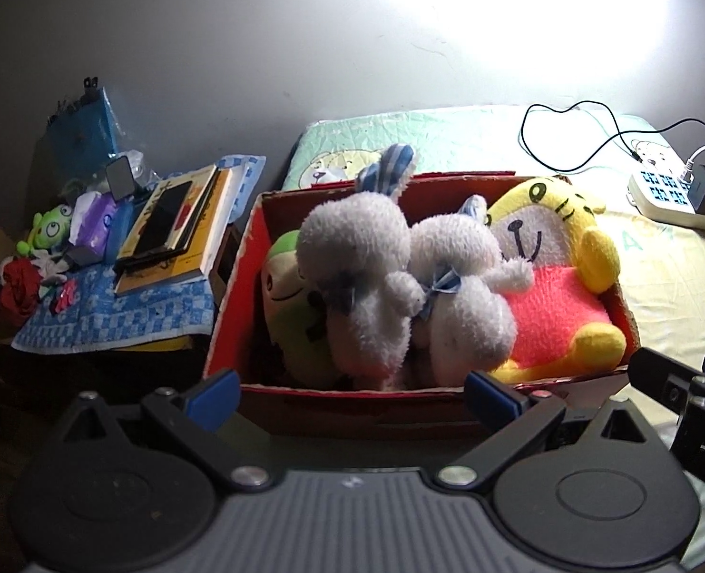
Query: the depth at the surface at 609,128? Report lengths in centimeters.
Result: 50.9 cm
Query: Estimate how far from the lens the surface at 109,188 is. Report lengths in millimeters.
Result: 617 mm
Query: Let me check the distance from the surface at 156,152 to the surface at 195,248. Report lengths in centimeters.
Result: 41.4 cm
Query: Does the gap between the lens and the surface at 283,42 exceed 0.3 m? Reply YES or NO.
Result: YES
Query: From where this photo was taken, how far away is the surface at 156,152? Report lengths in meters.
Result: 0.704 m
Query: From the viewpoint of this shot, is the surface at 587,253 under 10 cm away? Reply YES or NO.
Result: NO
